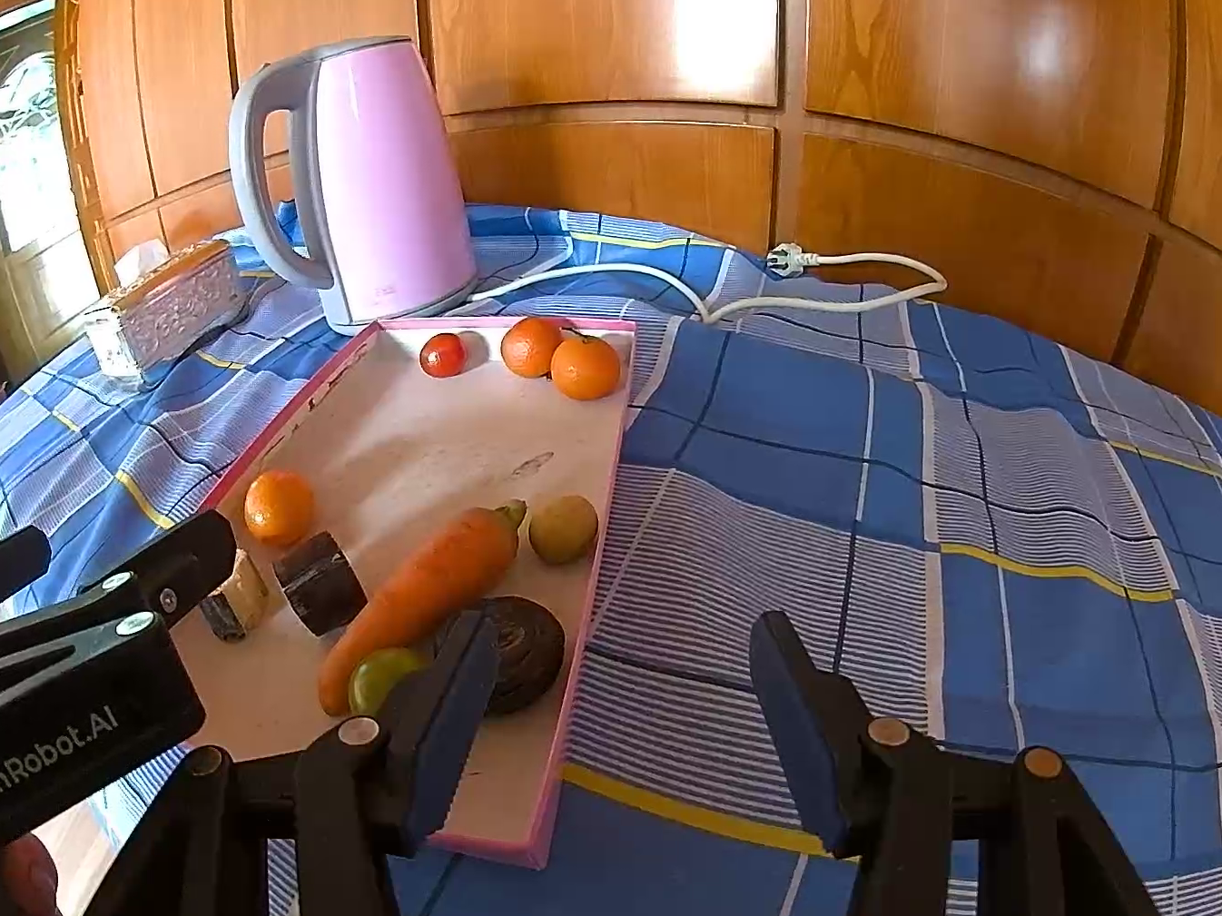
Guess how far the red tomato is from the lens.
Looks like 0.337 m.
For the small yellow fruit at (x=566, y=525), is its width over 0.067 m? Answer yes or no.
no
Tell me the distance between the camera and the small yellow fruit at (x=566, y=525).
It's about 0.220 m away.
Estimate the distance that separates the small yellow fruit at (x=566, y=525) and the red tomato at (x=444, y=357).
Estimated: 0.175 m.
